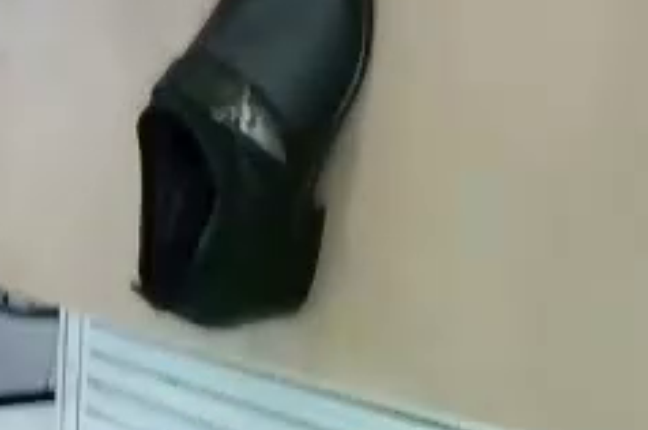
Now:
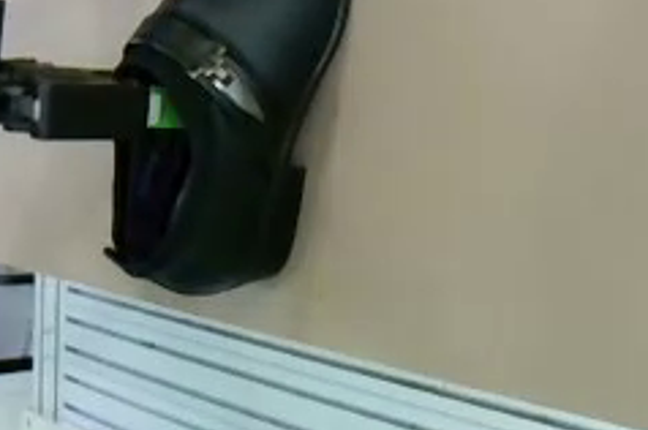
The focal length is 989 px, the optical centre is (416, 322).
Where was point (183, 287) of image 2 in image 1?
[206, 320]
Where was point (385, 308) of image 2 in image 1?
[401, 345]
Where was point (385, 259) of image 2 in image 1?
[401, 298]
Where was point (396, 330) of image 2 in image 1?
[411, 367]
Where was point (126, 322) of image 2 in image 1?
[149, 358]
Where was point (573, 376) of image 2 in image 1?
[582, 413]
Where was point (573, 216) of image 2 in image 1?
[583, 257]
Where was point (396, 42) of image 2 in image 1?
[415, 86]
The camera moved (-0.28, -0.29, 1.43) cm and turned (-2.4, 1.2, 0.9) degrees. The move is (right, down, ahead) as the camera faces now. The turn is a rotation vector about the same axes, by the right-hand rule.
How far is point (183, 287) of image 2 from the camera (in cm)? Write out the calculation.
Match in image 1: (206, 320)
Lens distortion: small
Corrected for the turn = (206, 320) rotated by (2.4, -1.2, -0.9) degrees = (184, 282)
Disparity in y = 282 − 287 = -5 px, too small to triangulate
Depth by eye ≈ 52.3 cm
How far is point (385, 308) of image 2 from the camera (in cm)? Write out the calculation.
Match in image 1: (401, 345)
Lens distortion: small
Corrected for the turn = (401, 345) rotated by (2.4, -1.2, -0.9) degrees = (380, 304)
Disparity in x = 380 − 385 = -5 px, too small to triangulate
Depth by eye ≈ 52.2 cm
